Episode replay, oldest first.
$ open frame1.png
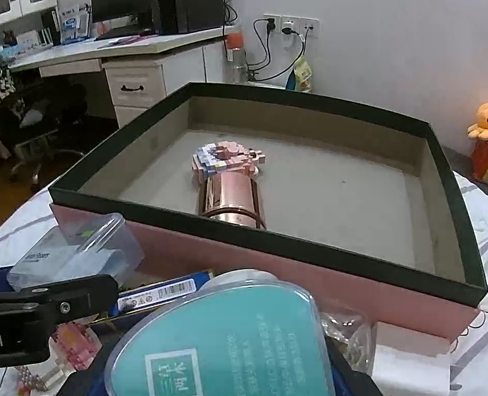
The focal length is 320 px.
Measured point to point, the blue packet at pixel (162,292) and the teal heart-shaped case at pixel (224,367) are eighty-eight millimetres apart.
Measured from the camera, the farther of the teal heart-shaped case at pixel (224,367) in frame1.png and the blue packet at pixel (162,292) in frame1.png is the blue packet.
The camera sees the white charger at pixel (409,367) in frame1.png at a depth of one hundred twenty-nine millimetres.
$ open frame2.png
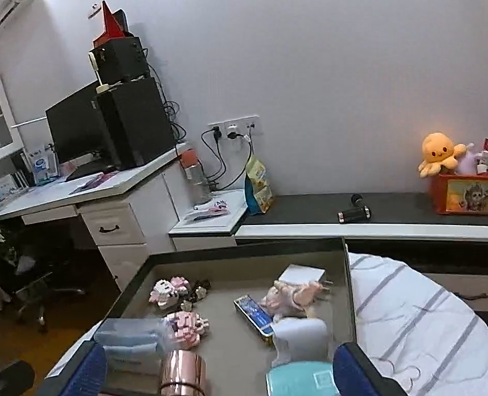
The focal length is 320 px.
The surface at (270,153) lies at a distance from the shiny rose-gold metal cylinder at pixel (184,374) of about one thousand two hundred fifty-eight millimetres.
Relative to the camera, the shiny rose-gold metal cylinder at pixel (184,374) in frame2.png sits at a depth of two hundred forty-six millimetres.
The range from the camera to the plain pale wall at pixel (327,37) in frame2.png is one thousand one hundred forty millimetres.
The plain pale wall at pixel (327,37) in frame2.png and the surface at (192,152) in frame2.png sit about seven hundred eighty-nine millimetres from each other.
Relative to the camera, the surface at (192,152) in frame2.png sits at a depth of one thousand four hundred fifty millimetres.
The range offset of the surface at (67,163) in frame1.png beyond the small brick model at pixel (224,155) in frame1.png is one thousand four hundred ninety-six millimetres.
